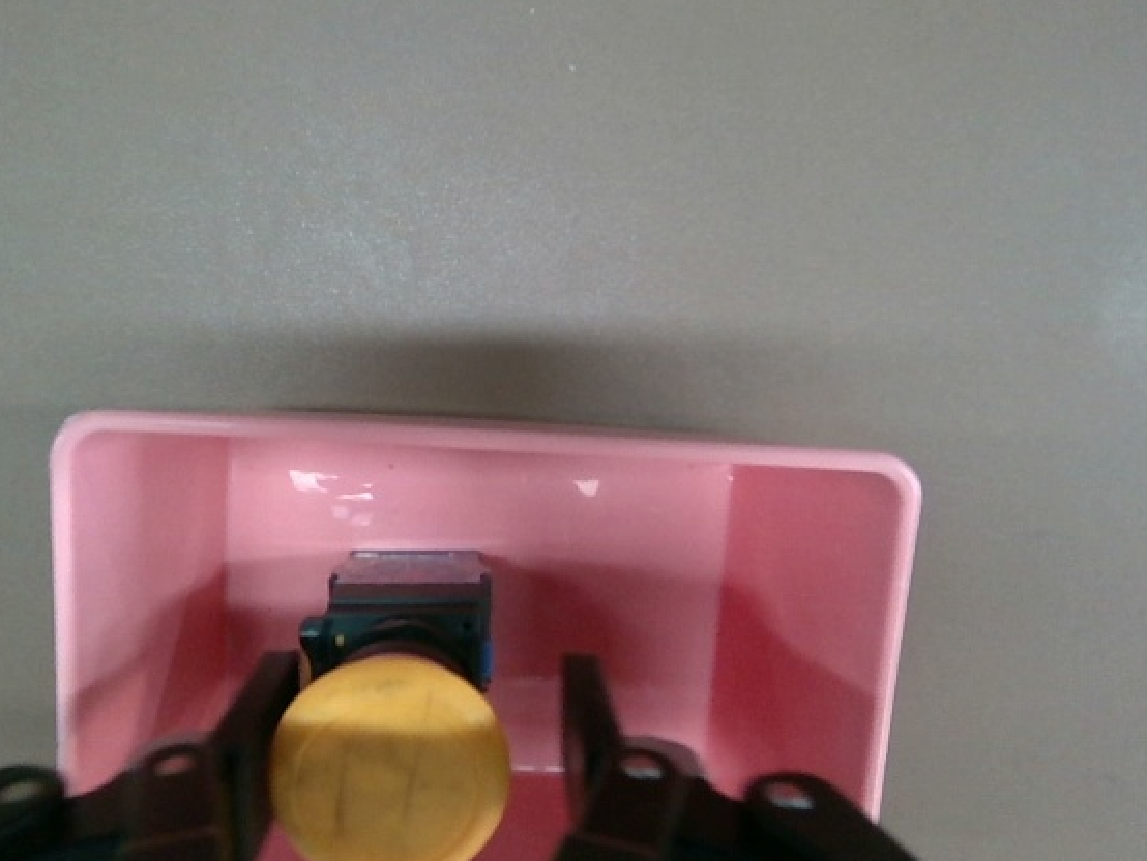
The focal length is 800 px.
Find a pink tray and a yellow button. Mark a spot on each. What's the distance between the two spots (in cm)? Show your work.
Pink tray: pixel (729, 578), depth ≈ 20.4 cm
Yellow button: pixel (390, 775), depth ≈ 12.4 cm
Offset across the image ≈ 7.8 cm
Depth offset = 20.4 - 12.4 = 8.0 cm
Straight-line distance = √(offset across the image² + depth offset²) = √(7.8² + 8.0²) = 11.2 cm
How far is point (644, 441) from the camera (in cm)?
14.6
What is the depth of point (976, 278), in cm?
20.4
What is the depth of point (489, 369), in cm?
20.1
